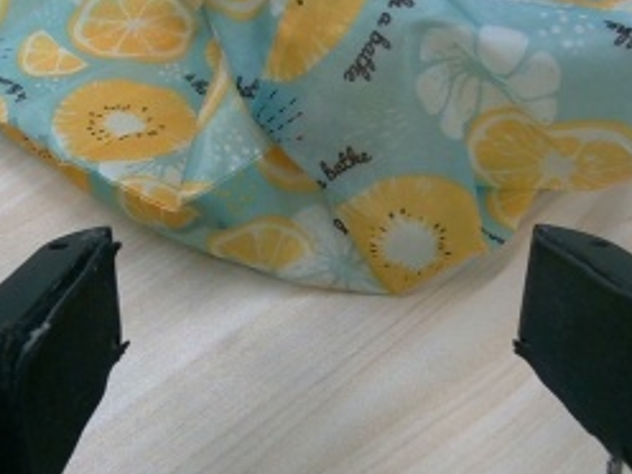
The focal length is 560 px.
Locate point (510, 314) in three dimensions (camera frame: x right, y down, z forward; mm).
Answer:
(59, 23, 173)

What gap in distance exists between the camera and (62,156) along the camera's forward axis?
0.616 ft

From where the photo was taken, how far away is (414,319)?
17.2cm

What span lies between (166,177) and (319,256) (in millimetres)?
59

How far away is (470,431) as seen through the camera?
158 mm

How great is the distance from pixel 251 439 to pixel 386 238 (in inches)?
2.72

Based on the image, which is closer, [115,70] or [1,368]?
[1,368]

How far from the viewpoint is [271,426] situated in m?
0.157

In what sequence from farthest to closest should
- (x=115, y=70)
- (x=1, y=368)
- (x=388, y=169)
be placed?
(x=115, y=70) → (x=388, y=169) → (x=1, y=368)

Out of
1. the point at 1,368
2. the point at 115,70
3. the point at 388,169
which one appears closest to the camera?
the point at 1,368

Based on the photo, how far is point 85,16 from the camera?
0.216 metres

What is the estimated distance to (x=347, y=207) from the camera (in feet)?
0.535

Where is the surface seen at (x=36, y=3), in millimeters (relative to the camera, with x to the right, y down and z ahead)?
(-116, -97, 218)

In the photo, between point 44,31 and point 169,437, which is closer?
point 169,437

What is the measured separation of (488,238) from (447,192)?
2.4cm

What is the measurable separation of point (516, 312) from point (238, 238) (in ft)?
0.290

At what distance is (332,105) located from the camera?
0.144 metres

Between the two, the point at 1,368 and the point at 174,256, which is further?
the point at 174,256

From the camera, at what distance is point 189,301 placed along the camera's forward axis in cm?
17.4

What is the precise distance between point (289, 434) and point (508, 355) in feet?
0.223

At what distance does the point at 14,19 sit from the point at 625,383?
0.797 ft

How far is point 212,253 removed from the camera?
0.577 feet

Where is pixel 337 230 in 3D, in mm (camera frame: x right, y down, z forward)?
(6, -2, 174)
